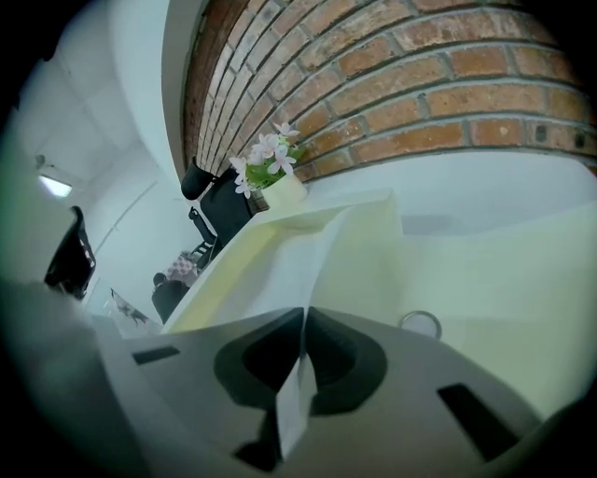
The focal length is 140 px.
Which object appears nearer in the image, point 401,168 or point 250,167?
point 401,168

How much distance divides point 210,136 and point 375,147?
78.5 centimetres

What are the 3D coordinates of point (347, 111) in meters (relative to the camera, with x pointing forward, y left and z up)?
(0.231, -0.093, 0.264)

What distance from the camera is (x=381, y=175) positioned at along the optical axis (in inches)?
9.81

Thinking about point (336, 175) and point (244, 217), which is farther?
point (244, 217)

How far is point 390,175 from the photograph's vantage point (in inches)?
9.19

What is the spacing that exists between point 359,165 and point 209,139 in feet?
2.58

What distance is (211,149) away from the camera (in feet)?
2.16

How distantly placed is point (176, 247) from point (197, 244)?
1.369ft

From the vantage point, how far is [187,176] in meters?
0.66

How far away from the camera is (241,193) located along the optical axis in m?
0.70

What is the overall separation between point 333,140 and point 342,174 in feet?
0.29

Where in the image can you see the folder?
(373, 253)

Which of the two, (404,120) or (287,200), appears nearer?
(404,120)

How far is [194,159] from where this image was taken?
595mm

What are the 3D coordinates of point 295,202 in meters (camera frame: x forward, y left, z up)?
(0.360, 0.020, 0.091)

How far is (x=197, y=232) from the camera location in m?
2.37

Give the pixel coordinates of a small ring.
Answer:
[420,324]

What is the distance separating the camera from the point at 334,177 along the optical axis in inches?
14.41

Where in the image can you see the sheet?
[280,266]
